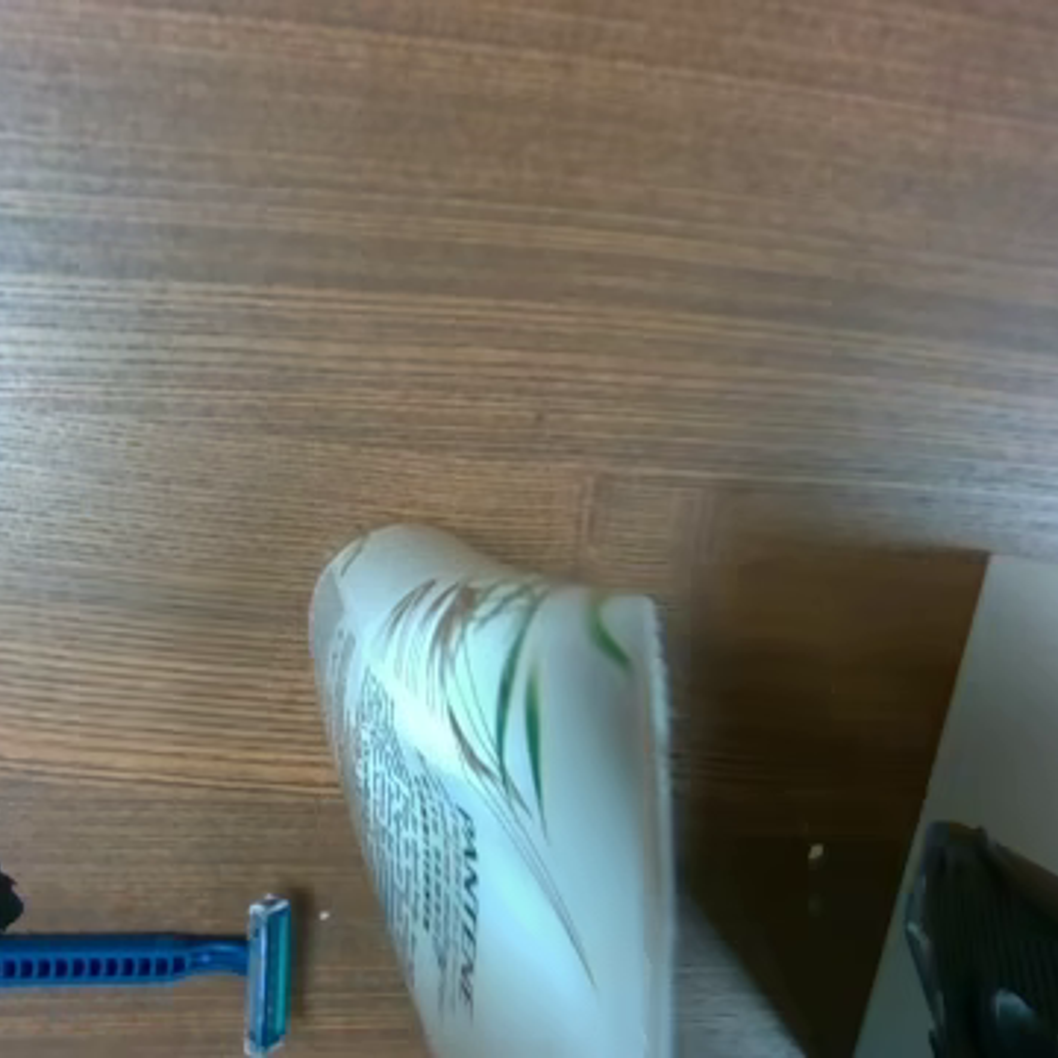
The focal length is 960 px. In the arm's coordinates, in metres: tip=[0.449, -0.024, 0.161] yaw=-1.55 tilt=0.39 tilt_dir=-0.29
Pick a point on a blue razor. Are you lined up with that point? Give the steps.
Blue razor: pixel (33, 959)
Where the gripper would land: (375, 596)
Offset right in the picture ≈ -0.093 m
Offset up in the picture ≈ -0.098 m
Picture right, in the arm's axes = (cos(yaw), sin(yaw)) = (cos(-1.55), sin(-1.55)) = (0.021, -1.000)
Picture up, in the arm's axes = (-sin(yaw), cos(yaw)) = (1.000, 0.021)
Move = offset right * picture right + offset up * picture up = -0.093 * (0.021, -1.000) + (-0.098) * (1.000, 0.021) = (-0.100, 0.091) m
Target = tip + move = (0.449, -0.024) + (-0.100, 0.091) = (0.349, 0.067) m
Length of the move = sqrt((-0.100)^2 + 0.091^2) = 0.135 m
Lined up (within 0.02 m)? 0.135 >= 0.02, so no
